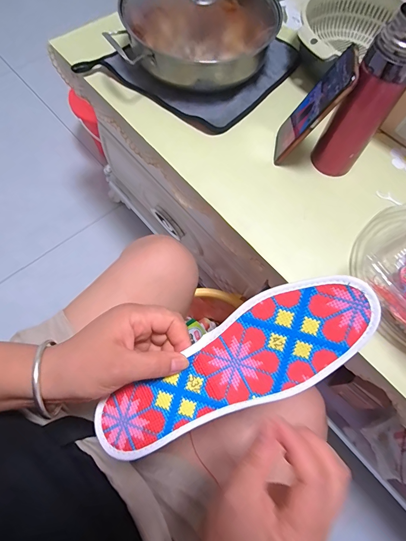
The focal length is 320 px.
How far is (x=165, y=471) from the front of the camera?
41.8 cm

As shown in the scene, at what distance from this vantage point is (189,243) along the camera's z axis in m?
0.754

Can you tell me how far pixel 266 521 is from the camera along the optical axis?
0.669ft

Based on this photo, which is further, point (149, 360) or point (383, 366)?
point (383, 366)

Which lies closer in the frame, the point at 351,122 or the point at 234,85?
the point at 351,122

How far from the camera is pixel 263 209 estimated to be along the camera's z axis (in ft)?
1.607

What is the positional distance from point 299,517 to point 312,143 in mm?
506

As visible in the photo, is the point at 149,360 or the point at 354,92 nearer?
the point at 149,360

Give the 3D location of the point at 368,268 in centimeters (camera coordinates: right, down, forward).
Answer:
(22.8, -0.2, 43.5)

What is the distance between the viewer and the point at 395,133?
54.3cm

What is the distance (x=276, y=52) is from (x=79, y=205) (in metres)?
0.852

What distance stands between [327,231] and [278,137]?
184mm

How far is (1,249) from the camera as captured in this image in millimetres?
1114

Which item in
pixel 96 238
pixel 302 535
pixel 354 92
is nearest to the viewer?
pixel 302 535

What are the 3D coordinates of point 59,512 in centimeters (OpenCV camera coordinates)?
(-12.3, 20.8, 27.2)

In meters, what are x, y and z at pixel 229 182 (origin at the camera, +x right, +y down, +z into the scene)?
(0.043, -0.141, 0.507)

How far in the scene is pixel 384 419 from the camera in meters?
0.671

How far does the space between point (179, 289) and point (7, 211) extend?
3.235 feet

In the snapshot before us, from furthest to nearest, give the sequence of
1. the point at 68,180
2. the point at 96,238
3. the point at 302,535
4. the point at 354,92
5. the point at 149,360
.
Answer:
the point at 68,180 → the point at 96,238 → the point at 354,92 → the point at 149,360 → the point at 302,535

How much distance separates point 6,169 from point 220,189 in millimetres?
993

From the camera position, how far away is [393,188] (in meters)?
0.513

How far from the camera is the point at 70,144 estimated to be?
118.3cm

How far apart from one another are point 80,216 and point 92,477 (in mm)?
1010
